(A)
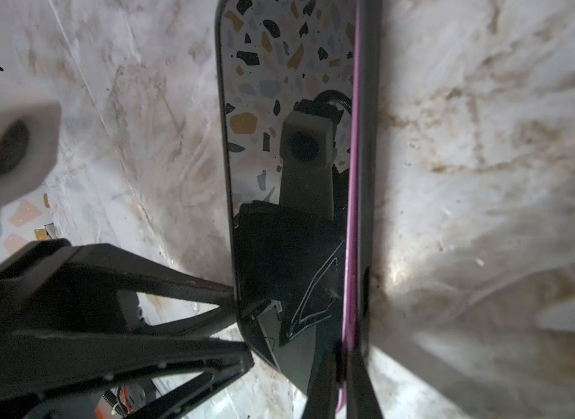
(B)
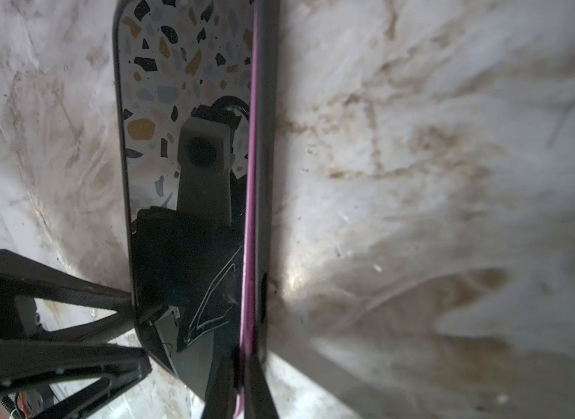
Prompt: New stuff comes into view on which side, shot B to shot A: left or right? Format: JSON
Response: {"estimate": "left"}

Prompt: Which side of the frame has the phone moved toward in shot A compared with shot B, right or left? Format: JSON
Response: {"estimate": "right"}

